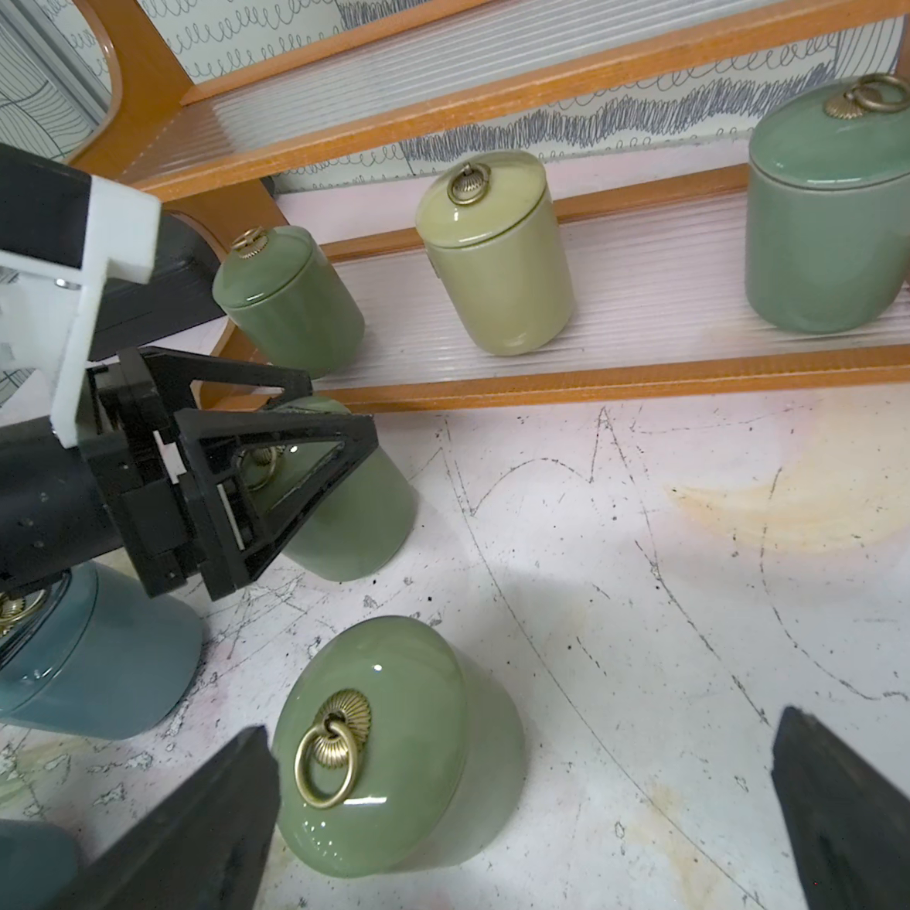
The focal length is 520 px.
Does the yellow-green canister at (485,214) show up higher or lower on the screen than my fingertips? The yellow-green canister at (485,214) is higher in the camera image.
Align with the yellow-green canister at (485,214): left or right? Looks like left.
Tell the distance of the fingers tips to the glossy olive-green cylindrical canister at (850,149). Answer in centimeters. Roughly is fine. The glossy olive-green cylindrical canister at (850,149) is 25 cm away.
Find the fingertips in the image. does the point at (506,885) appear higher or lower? The point at (506,885) is lower in the image.
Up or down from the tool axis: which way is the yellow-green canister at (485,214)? To aim directly at the yellow-green canister at (485,214), the end effector must shift, in its own frame, up.
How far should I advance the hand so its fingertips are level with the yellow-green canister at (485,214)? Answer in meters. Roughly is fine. Around 0.23 m to go.
